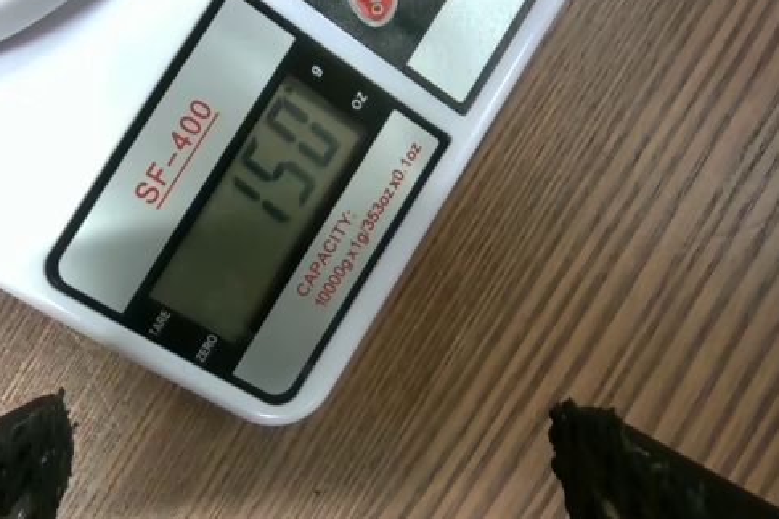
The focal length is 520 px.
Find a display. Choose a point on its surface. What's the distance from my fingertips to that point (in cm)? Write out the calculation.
Where the fingertips would meet: at (321, 428), depth ≈ 9.5 cm
Display: at (222, 273), depth ≈ 10.4 cm
Ahead = object depth − fingertip depth = 10.4 − 9.5 = 0.9 cm
Right of the fingertips ≈ -2.0 cm
Down from the fingertips ≈ -2.8 cm
Total distance = √(ahead² + right² + down²) = √(0.9² + (-2.0)² + (-2.8)²) = 3.6 cm
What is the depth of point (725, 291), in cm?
13.6
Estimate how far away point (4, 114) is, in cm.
9.5
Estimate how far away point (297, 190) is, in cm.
10.6
